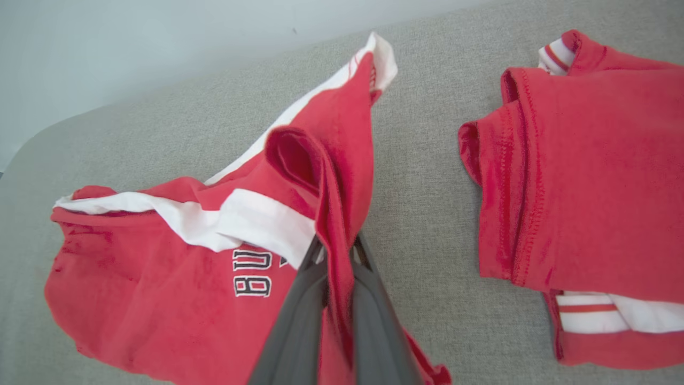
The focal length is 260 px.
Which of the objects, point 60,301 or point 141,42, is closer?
point 60,301

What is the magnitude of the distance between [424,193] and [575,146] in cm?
8.3

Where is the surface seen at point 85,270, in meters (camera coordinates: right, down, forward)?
(-0.202, 0.059, 0.201)

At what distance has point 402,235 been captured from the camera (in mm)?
171

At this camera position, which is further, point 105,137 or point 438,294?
point 105,137

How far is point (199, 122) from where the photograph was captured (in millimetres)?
275

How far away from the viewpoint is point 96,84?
1.889 feet

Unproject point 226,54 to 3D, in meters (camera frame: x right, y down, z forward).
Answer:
(-0.219, -0.269, 0.495)

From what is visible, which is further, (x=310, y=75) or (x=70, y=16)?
(x=70, y=16)

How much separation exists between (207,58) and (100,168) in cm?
30.7

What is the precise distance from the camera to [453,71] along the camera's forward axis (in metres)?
0.212

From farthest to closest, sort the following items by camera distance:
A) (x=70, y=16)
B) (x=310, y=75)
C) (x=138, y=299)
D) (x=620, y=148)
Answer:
(x=70, y=16) → (x=310, y=75) → (x=138, y=299) → (x=620, y=148)

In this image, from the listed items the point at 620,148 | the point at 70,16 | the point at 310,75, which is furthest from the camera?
the point at 70,16

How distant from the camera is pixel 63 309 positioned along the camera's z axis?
191 mm

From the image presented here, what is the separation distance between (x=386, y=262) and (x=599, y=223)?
4.45 inches

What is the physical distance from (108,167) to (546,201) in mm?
413

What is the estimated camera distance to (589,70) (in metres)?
0.154

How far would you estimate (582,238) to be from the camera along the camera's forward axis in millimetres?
130

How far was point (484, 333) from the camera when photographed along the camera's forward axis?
14.4cm

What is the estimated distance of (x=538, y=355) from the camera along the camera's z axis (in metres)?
0.136

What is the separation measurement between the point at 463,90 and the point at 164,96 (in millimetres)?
344

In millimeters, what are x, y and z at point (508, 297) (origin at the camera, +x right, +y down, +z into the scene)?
(93, 57, 146)

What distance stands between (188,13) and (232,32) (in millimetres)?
70
